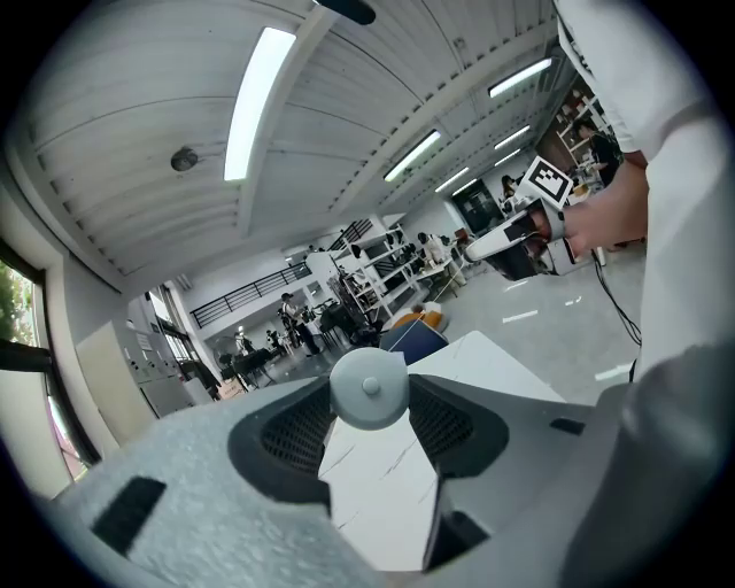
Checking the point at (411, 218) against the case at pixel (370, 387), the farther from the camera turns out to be the point at (411, 218).
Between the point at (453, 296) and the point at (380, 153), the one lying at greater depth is the point at (453, 296).
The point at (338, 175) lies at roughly 250 centimeters from the camera.
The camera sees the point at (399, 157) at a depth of 269 centimeters.
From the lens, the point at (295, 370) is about 352 centimeters away.
